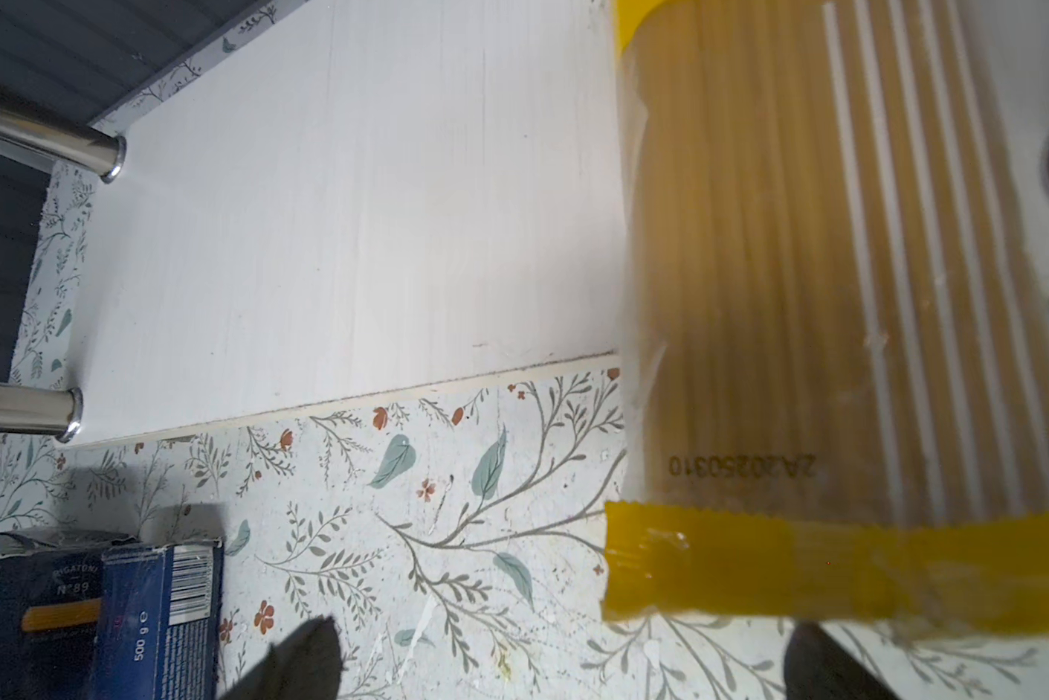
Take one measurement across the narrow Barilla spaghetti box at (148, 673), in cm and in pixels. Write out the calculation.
Real size ≈ 6.4 cm
Opposite edges: (95, 670), (215, 678)
Apparent size = sqrt((215 - 95)^2 + (678 - 670)^2) = 120 px
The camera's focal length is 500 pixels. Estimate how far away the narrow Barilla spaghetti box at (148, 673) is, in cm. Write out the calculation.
Distance from the camera = focal length * real size / apparent size = 500 * 6.4 / 120 = 26.7 cm
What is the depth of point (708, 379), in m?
0.102
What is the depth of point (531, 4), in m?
0.181
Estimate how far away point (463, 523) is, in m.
0.234
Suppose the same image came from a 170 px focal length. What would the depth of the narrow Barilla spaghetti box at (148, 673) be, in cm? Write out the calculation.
Distance from the camera = focal length * real size / apparent size = 170 * 6.4 / 120 = 9.1 cm
